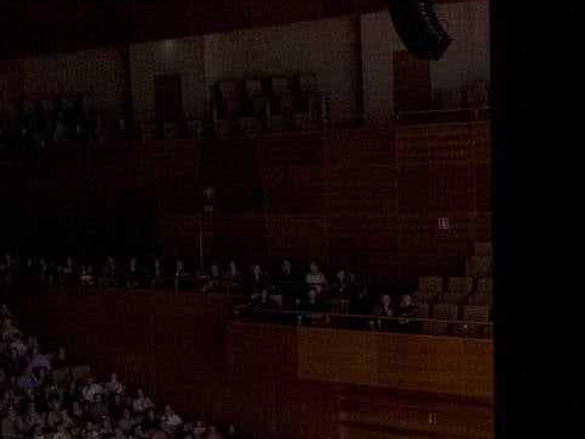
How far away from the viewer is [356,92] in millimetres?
19417

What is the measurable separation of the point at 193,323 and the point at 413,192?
3774mm

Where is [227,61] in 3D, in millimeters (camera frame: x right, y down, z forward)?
(-1143, -2678, 21141)

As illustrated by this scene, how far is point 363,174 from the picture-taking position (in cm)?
1733

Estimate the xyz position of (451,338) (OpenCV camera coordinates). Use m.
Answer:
(1.93, 1.46, 14.91)

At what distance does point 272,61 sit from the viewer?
20.5m

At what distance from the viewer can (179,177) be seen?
19610 mm

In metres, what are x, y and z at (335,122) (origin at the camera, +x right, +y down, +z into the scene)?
(0.63, -1.43, 18.51)

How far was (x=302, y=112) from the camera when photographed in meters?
19.4

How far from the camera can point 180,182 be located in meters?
19.6

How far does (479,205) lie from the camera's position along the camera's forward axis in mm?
16175

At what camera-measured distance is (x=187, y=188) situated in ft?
64.2

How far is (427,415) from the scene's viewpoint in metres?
15.6

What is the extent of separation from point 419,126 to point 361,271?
2.27m

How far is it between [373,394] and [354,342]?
31.4 inches
